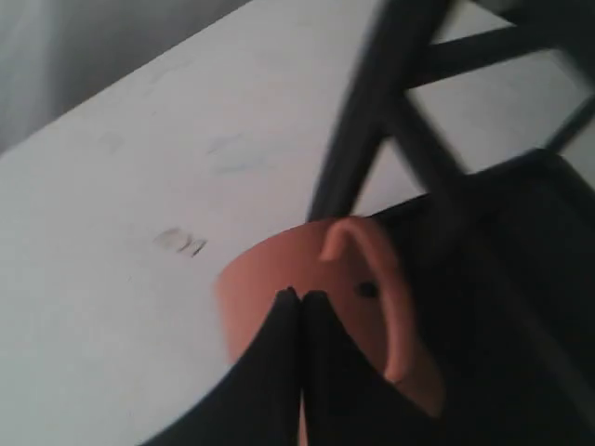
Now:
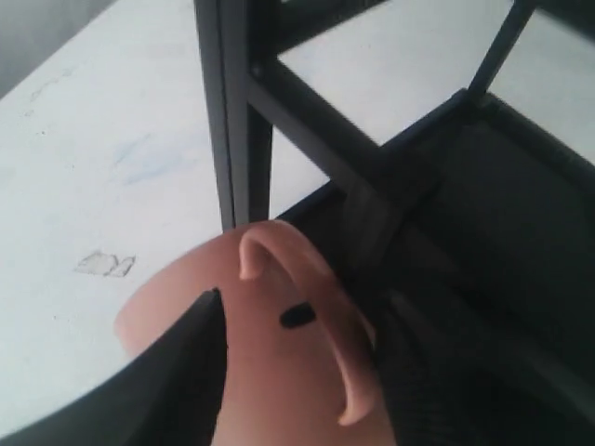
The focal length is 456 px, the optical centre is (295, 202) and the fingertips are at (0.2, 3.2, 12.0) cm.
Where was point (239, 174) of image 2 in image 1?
[343, 177]
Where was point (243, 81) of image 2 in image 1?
[381, 103]
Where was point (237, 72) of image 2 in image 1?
[379, 95]
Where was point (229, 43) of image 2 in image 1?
[382, 72]
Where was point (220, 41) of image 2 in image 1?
[375, 70]
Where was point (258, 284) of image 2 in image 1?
[335, 265]
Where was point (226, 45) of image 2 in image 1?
[379, 74]
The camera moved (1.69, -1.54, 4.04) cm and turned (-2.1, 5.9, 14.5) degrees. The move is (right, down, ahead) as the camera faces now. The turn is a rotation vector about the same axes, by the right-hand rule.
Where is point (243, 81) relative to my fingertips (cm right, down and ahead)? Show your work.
Same point in image 1: (381, 103)
Lens distortion: small
With the camera's turn undone = (381, 103) rotated by (2.1, -5.9, -14.5) degrees = (305, 74)
Shift in x = 305 - 243 = 62 px
Pixels from centre = 305 - 295 = 10 px
Depth = (focal length * move right - pixels from centre * move ahead) / shift = (456 * 1.69 - 10 * 4.04) / 62 = (770.64 - 40.4) / 62 = 730.24 / 62 = 11.8 cm
Right of the camera = (x - centre x) * depth / focal length = (243 - 295) * 11.8 / 456 = -1.3 cm
Down from the camera = (y - centre y) * depth / focal length = (81 - 202) * 11.8 / 456 = -3.1 cm
Offset = (right, down, depth) - fingertips = (-1.3, -3.1, 11.8) - (0.2, 3.2, 12.0) = (-1.5, -6.3, -0.2) cm
Would the fingertips close on that exact spot? no
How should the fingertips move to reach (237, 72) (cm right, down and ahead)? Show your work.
Same point in image 1: (379, 95)
Lens distortion: small
With the camera's turn undone = (379, 95) rotated by (2.1, -5.9, -14.5) degrees = (301, 67)
Shift in x = 301 - 237 = 64 px
Pixels from centre = 301 - 295 = 6 px
Depth = (focal length * move right - pixels from centre * move ahead) / shift = (456 * 1.69 - 6 * 4.04) / 64 = (770.64 - 24.24) / 64 = 746.4 / 64 = 11.7 cm
Right of the camera = (x - centre x) * depth / focal length = (237 - 295) * 11.7 / 456 = -1.5 cm
Down from the camera = (y - centre y) * depth / focal length = (72 - 202) * 11.7 / 456 = -3.3 cm
Offset = (right, down, depth) - fingertips = (-1.5, -3.3, 11.7) - (0.2, 3.2, 12.0) = (-1.7, -6.5, -0.3) cm
Would the fingertips close on that exact spot? no
